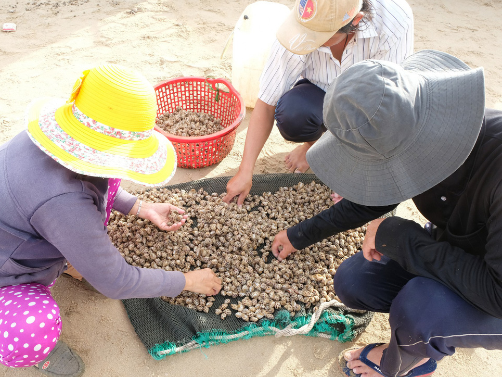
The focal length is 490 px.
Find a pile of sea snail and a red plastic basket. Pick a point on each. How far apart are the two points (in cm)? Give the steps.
Pile of sea snail: pixel (240, 248), depth ≈ 155.3 cm
Red plastic basket: pixel (205, 103), depth ≈ 203.0 cm
Gap in the image plane ≈ 55.7 cm
Depth gap = 203.0 - 155.3 = 47.7 cm
Distance = √(gap in the image plane² + depth gap²) = √(55.7² + 47.7²) = 73.3 cm
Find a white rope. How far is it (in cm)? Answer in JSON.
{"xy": [275, 330], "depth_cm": 137.9}
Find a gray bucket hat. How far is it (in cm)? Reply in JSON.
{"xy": [397, 127], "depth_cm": 91.1}
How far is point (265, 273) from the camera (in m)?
1.50
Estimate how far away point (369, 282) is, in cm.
127.9
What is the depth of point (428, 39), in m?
2.72
